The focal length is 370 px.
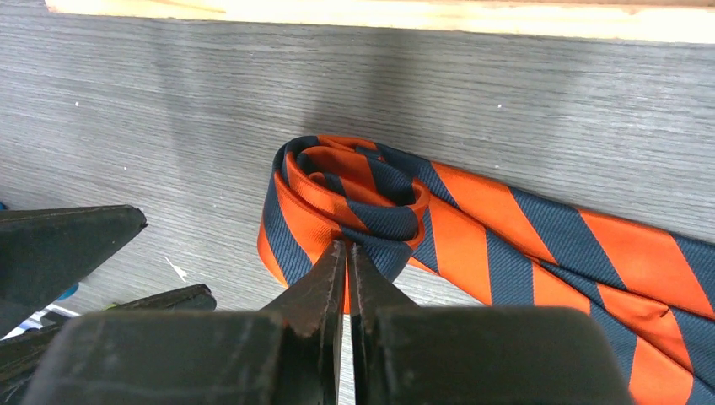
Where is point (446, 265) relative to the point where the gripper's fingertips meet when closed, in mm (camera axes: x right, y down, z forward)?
(48, 10, 28)

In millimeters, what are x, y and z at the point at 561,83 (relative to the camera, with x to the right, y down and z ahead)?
(77, -46, 134)

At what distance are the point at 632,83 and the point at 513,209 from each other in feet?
0.20

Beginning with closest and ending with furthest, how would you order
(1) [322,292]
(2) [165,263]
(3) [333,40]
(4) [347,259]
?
(1) [322,292], (4) [347,259], (3) [333,40], (2) [165,263]

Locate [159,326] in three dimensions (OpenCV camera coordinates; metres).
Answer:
(-0.018, 0.011, 0.033)

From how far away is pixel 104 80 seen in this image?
0.671 ft

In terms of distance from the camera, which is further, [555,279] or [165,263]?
[165,263]

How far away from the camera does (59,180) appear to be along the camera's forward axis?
0.26 metres

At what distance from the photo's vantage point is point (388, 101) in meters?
0.16

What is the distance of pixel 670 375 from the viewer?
166 millimetres

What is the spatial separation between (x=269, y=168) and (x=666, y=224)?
0.594ft

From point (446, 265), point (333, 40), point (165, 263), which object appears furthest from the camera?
point (165, 263)

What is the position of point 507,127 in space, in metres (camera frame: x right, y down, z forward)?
(0.063, -0.032, 0.148)

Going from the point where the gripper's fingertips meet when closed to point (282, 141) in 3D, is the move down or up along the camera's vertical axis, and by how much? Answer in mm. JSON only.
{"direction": "up", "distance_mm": 51}

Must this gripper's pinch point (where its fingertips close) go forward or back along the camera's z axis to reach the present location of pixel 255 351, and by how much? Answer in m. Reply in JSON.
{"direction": "back", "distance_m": 0.115}

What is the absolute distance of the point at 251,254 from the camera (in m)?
0.23

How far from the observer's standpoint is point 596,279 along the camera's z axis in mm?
162

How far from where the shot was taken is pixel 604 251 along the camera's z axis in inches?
6.10

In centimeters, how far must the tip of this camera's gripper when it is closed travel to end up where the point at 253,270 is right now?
11.3

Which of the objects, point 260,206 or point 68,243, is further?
point 260,206

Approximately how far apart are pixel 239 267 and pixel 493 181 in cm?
16.9

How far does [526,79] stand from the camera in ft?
0.45

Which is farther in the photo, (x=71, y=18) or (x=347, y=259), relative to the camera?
(x=71, y=18)

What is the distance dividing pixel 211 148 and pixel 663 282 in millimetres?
226

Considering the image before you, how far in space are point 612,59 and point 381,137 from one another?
3.55 inches

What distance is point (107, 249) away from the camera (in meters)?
0.17

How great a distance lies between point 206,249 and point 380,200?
0.490ft
